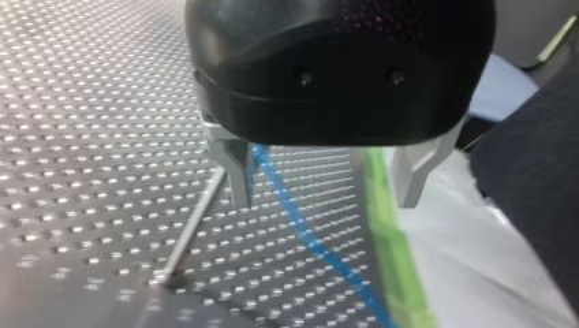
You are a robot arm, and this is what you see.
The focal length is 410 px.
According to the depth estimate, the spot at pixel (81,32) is 497 millimetres from the camera.
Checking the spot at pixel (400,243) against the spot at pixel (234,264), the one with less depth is the spot at pixel (234,264).
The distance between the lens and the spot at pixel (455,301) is 441 millimetres.
